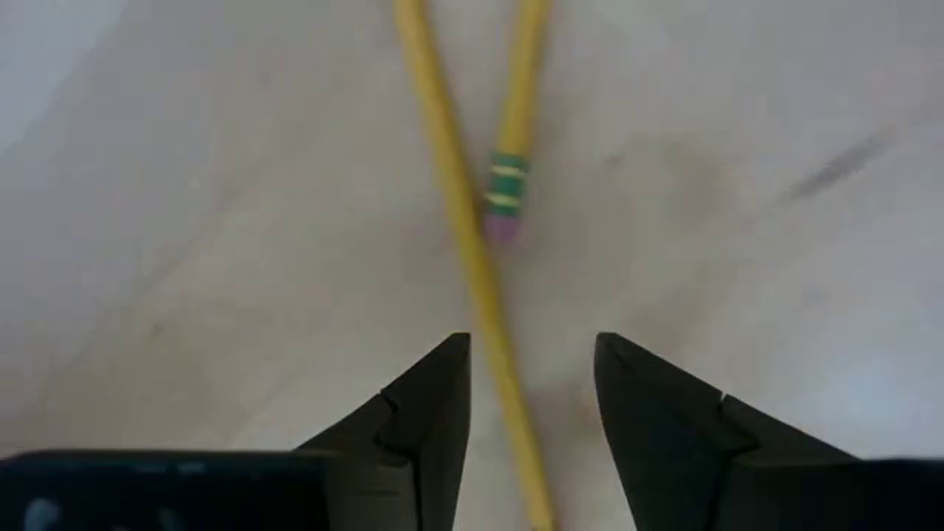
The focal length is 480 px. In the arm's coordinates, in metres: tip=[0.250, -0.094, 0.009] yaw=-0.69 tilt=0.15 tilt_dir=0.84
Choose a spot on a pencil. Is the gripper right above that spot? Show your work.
Pencil: at (471, 252)
Spot straight below the gripper: (514, 328)
Offset right in the image ≈ -0.011 m
Offset up in the image ≈ 0.021 m
Image right, in the arm's axes = (cos(yaw), sin(yaw)) = (cos(-0.69), sin(-0.69)) = (0.771, -0.637)
Image up, in the arm's axes = (-sin(yaw), cos(yaw)) = (0.637, 0.771)
Move = offset right × image right + offset up × image up = -0.011 × (0.771, -0.637) + 0.021 × (0.637, 0.771) = (0.005, 0.023) m
New position = tip + move = (0.250, -0.094) + (0.005, 0.023) = (0.255, -0.071) m
Length of the move = √(0.005² + 0.023²) = 0.024 m
Lined up (within 0.02 m)? 0.024 ≥ 0.02, so no
